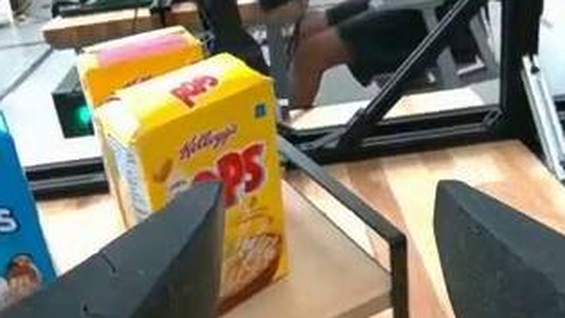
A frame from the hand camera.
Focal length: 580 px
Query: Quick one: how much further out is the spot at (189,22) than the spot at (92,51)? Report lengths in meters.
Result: About 1.378m.
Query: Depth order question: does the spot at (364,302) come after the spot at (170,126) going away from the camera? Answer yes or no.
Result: Yes.
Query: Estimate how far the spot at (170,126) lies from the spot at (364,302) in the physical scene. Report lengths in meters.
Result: About 0.144m.
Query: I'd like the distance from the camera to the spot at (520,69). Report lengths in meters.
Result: About 0.698m.
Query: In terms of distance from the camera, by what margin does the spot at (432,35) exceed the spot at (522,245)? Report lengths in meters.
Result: About 0.601m.
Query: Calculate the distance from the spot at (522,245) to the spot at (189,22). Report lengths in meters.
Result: About 1.727m.
